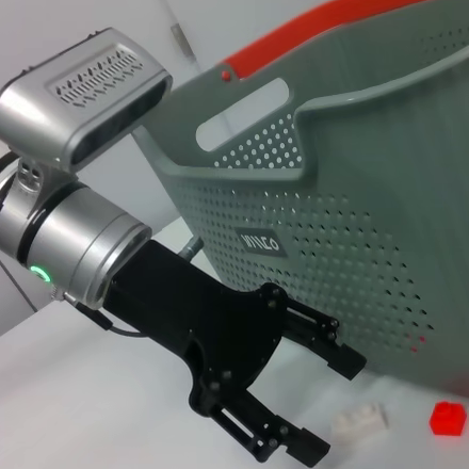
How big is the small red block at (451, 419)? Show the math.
Actual size ≈ 1.8 cm
Edges: (431, 418), (465, 420)
Apparent size = √((465 − 431)² + (420 − 418)²) = 34 px
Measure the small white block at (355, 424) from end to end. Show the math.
Actual size ≈ 3.4 cm
Edges: (332, 433), (383, 414)
Apparent size = √((383 − 332)² + (433 − 414)²) = 54 px
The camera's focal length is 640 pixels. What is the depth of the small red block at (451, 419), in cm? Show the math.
Distance = focal length × actual size ÷ apparent size = 640 × 1.8 ÷ 34 = 33.9 cm
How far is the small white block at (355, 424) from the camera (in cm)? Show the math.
Distance = focal length × actual size ÷ apparent size = 640 × 3.4 ÷ 54 = 40.3 cm
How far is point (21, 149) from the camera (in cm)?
30.3
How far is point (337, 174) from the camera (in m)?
0.319
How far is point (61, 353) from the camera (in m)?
0.676
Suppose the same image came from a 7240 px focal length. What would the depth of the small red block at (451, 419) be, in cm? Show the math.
Distance = focal length × actual size ÷ apparent size = 7240 × 1.8 ÷ 34 = 383.3 cm
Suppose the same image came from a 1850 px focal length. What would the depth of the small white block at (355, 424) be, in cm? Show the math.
Distance = focal length × actual size ÷ apparent size = 1850 × 3.4 ÷ 54 = 116.5 cm
